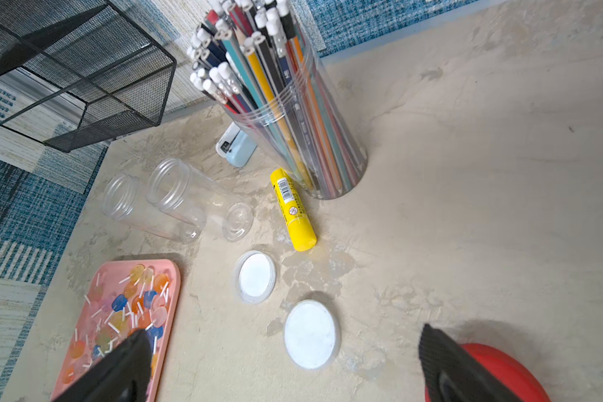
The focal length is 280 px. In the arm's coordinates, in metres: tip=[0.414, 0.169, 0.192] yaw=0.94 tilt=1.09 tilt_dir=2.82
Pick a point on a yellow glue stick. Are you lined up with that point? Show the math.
Yellow glue stick: pixel (298, 225)
Spot straight below the gripper: (397, 363)
Gap right in the picture ≈ -0.073 m
Gap up in the picture ≈ 0.117 m
Picture right, in the arm's axes = (cos(yaw), sin(yaw)) = (cos(0.94), sin(0.94)) = (0.590, 0.808)
Picture up, in the arm's axes = (-sin(yaw), cos(yaw)) = (-0.808, 0.590)
Move = gap right × picture right + gap up × picture up = -0.073 × (0.590, 0.808) + 0.117 × (-0.808, 0.590) = (-0.138, 0.010) m
Goal = tip + move = (0.414, 0.169) + (-0.138, 0.010) = (0.276, 0.179) m
Length of the move = √((-0.138)² + 0.010²) = 0.138 m
Lined up (within 0.02 m)? 0.138 ≥ 0.02, so no
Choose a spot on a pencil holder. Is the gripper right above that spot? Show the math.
Pencil holder: pixel (298, 129)
Spot straight below the gripper: (397, 363)
Gap right in the picture ≈ -0.025 m
Gap up in the picture ≈ 0.151 m
Picture right, in the arm's axes = (cos(yaw), sin(yaw)) = (cos(0.94), sin(0.94)) = (0.590, 0.808)
Picture up, in the arm's axes = (-sin(yaw), cos(yaw)) = (-0.808, 0.590)
Move = gap right × picture right + gap up × picture up = -0.025 × (0.590, 0.808) + 0.151 × (-0.808, 0.590) = (-0.137, 0.069) m
Goal = tip + move = (0.414, 0.169) + (-0.137, 0.069) = (0.277, 0.238) m
Length of the move = √((-0.137)² + 0.069²) = 0.153 m
Lined up (within 0.02 m)? 0.153 ≥ 0.02, so no
